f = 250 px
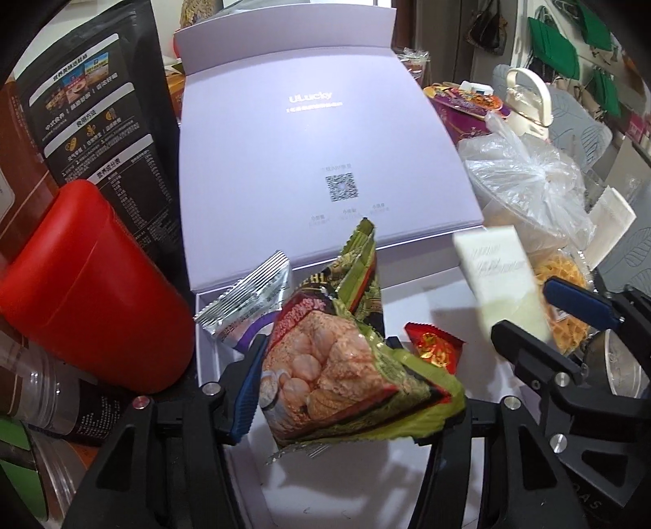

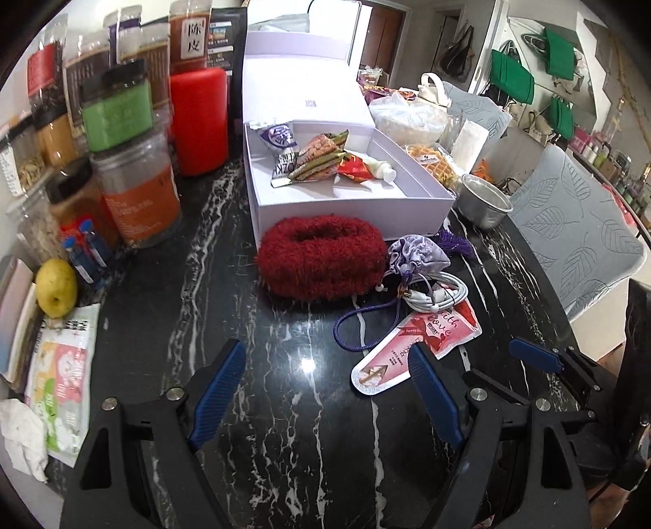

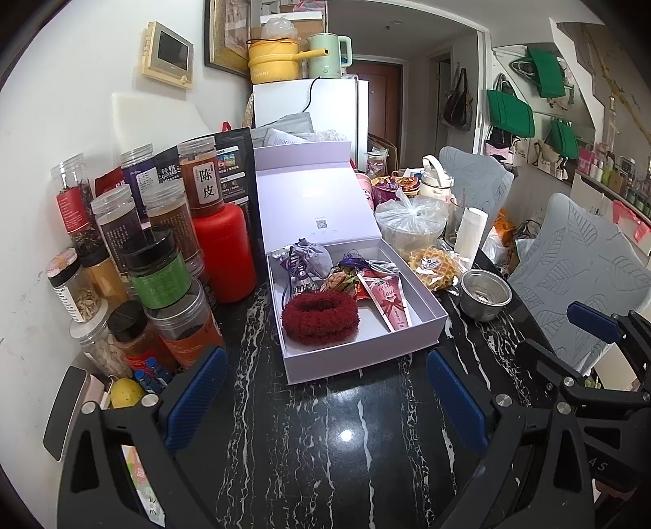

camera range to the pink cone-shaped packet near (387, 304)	14.4 inches
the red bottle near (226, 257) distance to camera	14.1 inches
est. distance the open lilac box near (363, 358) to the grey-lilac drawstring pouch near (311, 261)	6.5 inches
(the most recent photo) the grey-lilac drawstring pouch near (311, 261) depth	15.0 inches
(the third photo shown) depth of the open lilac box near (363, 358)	11.7 inches
